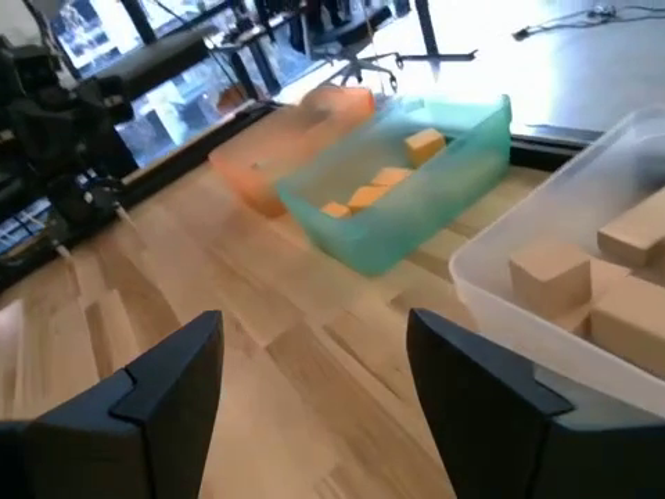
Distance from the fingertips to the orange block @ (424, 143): 14.8 inches.
